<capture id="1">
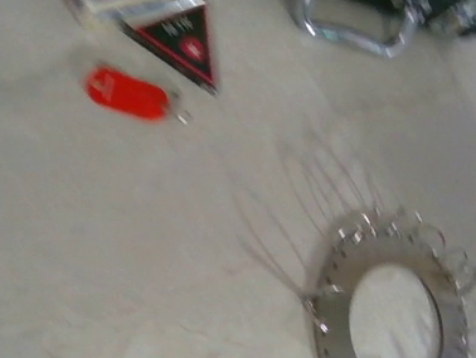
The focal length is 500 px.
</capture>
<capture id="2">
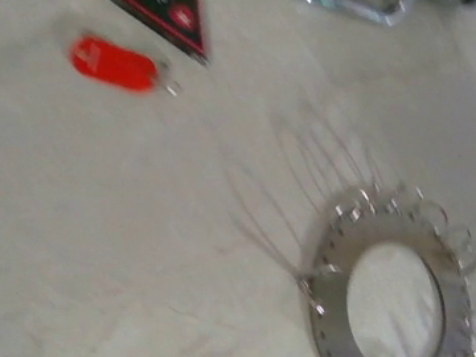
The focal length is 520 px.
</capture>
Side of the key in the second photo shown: left.
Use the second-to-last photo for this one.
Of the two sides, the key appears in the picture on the left.
